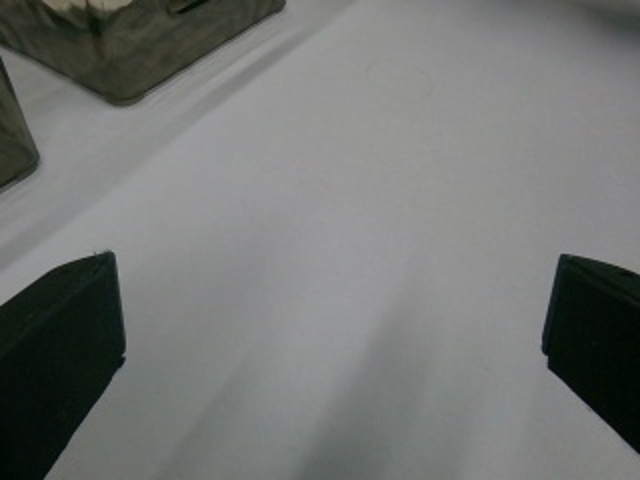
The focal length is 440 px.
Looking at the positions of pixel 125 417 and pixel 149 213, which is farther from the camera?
pixel 149 213

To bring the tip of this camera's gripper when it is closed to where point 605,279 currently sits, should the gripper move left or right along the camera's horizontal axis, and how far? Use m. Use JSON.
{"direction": "right", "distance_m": 0.046}

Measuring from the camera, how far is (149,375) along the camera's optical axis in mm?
132

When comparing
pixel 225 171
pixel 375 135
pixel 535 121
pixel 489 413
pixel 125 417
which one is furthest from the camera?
pixel 535 121

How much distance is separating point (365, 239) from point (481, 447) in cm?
8.4

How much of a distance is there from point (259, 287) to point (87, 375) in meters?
0.088

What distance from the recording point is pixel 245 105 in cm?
21.9

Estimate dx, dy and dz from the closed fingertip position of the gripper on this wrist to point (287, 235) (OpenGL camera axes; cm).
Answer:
(-1.6, 0.9, -6.1)

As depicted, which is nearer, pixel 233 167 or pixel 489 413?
pixel 489 413

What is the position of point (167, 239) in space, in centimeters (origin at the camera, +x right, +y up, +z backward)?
(-5.9, 0.0, -16.3)

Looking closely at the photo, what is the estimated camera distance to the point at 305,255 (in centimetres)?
17.0

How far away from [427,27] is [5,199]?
277 mm

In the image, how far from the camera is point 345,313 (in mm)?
158

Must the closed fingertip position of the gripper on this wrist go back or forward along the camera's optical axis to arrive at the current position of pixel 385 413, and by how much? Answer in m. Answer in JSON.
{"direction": "forward", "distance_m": 0.025}

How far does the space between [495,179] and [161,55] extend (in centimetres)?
17.4

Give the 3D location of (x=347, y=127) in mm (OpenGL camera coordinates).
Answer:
(13, 58, -223)

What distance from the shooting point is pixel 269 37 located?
10.33 inches

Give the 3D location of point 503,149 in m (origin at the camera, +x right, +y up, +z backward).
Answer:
(0.096, 0.048, -0.235)

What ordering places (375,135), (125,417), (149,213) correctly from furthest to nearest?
1. (375,135)
2. (149,213)
3. (125,417)

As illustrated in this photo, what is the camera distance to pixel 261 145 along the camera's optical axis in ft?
0.668

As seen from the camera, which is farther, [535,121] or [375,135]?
[535,121]

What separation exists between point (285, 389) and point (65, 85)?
18.1 centimetres

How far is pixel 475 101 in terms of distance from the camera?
0.258 metres

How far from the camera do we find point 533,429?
0.476ft

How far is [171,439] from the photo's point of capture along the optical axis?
12.2 centimetres

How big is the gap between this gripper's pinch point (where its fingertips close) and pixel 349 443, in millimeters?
57

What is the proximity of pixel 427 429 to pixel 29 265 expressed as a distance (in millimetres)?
145
